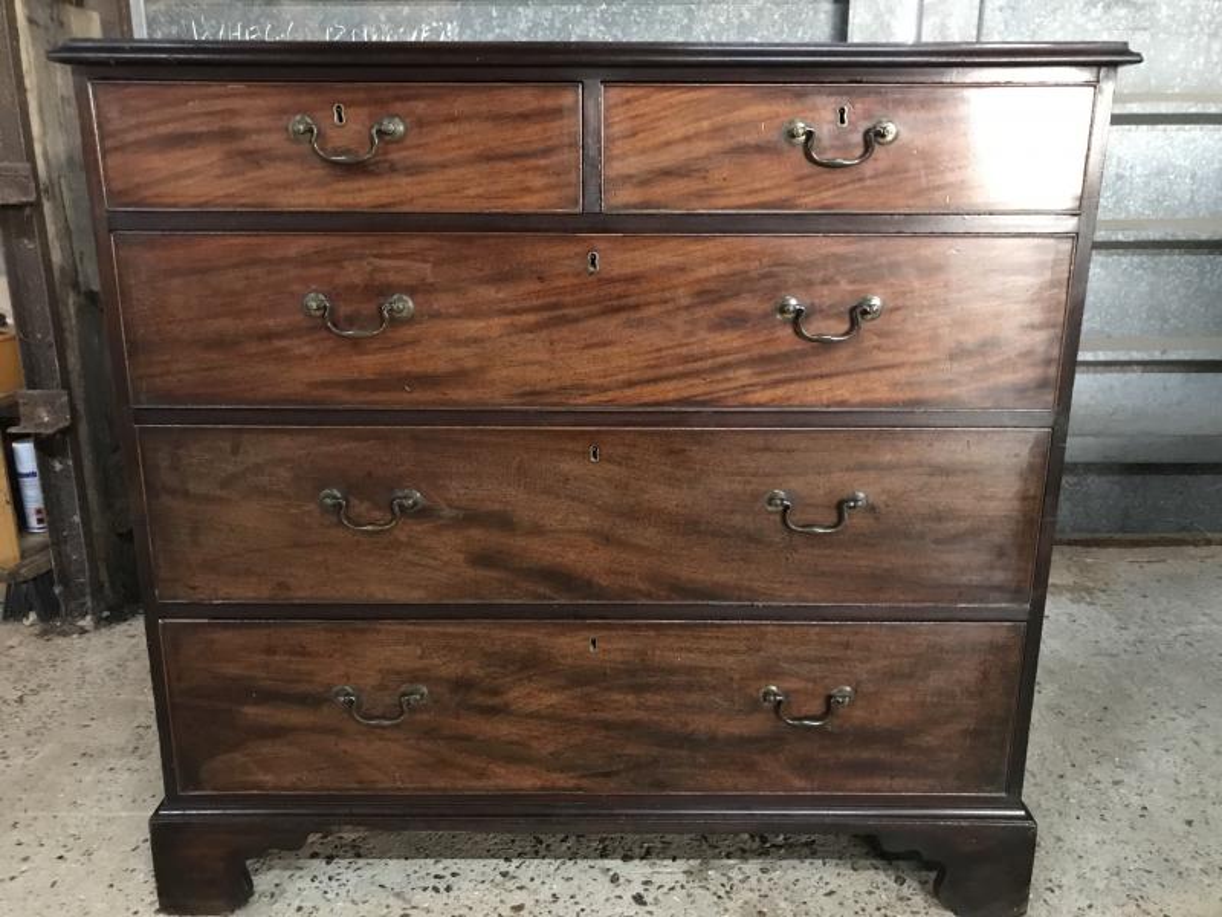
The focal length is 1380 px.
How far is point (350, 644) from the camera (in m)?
1.62
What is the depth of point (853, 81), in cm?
145.1
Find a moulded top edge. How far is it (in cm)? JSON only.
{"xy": [584, 55], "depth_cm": 142.9}
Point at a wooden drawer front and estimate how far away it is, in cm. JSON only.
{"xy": [596, 318], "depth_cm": 151.5}
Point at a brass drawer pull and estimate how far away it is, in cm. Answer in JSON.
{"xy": [376, 135], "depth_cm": 145.8}
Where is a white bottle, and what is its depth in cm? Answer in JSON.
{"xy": [29, 485], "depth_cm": 242.5}
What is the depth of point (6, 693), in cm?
218.6
